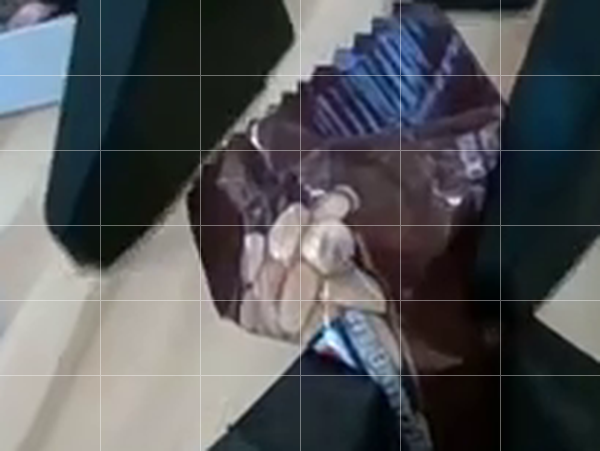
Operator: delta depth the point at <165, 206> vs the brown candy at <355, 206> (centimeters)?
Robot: 3.2 centimetres.
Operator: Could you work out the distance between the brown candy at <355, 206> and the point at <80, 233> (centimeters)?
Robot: 3.5 centimetres.
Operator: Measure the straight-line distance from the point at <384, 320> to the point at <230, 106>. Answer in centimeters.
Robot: 6.6 centimetres.
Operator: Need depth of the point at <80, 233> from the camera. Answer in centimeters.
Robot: 11.0 centimetres.
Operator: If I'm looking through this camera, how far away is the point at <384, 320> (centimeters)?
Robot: 8.9 centimetres.
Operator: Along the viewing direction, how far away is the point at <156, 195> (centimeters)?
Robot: 12.4 centimetres.
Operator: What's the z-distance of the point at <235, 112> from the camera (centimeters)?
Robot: 14.8 centimetres.
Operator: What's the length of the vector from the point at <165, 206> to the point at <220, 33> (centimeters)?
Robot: 3.2 centimetres.
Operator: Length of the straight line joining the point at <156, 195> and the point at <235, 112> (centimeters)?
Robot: 2.9 centimetres.
